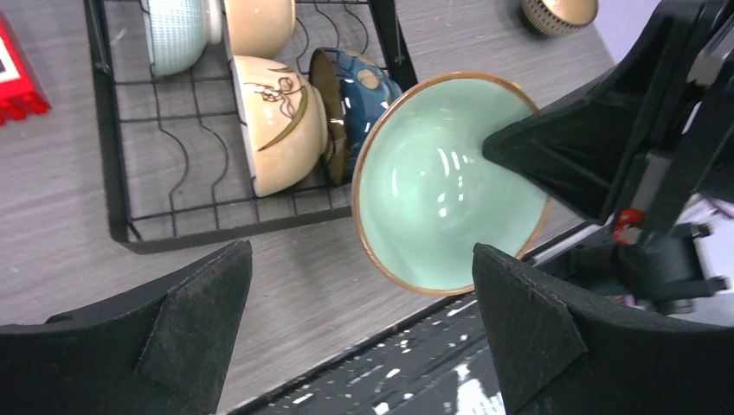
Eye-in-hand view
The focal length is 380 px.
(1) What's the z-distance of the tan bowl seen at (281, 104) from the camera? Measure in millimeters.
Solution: 273 mm
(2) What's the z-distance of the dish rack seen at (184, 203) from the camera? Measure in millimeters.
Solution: 349 mm
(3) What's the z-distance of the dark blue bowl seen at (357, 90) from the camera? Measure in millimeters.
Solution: 284 mm
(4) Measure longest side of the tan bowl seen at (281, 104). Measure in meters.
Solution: 0.097 m
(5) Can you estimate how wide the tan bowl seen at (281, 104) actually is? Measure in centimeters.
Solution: 6.7 cm
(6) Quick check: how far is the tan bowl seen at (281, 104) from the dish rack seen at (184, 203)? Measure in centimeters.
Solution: 15.1 cm
